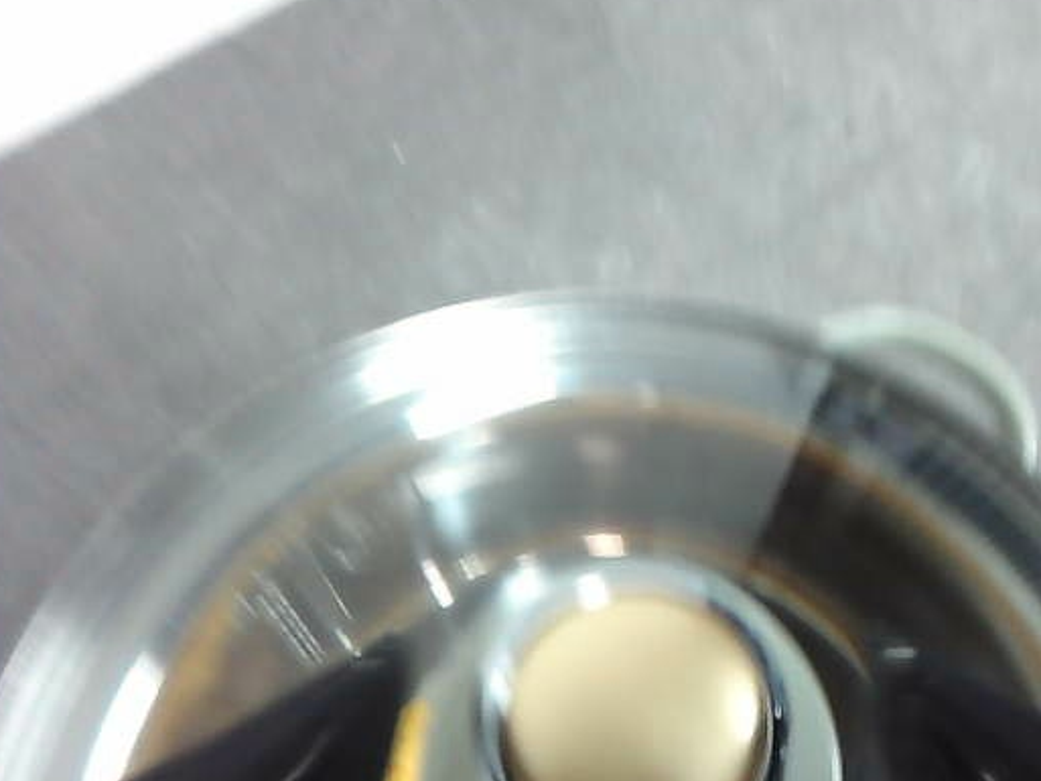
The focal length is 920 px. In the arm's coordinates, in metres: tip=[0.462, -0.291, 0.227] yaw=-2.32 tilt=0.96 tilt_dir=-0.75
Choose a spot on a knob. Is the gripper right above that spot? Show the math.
Knob: pixel (638, 727)
Spot straight below the gripper: (635, 668)
Gap right in the picture ~ 0.000 m
Gap up in the picture ~ -0.008 m
Picture right, in the arm's axes = (cos(yaw), sin(yaw)) = (cos(-2.32), sin(-2.32)) = (-0.681, -0.732)
Picture up, in the arm's axes = (-sin(yaw), cos(yaw)) = (0.732, -0.681)
Move = gap right * picture right + gap up * picture up = 0.000 * (-0.681, -0.732) + (-0.008) * (0.732, -0.681) = (-0.006, 0.005) m
Target = tip + move = (0.462, -0.291) + (-0.006, 0.005) = (0.456, -0.286) m
Distance to move = sqrt((-0.006)**2 + 0.005**2) = 0.008 m
Lined up (within 0.02 m)? 0.008 < 0.02, so yes
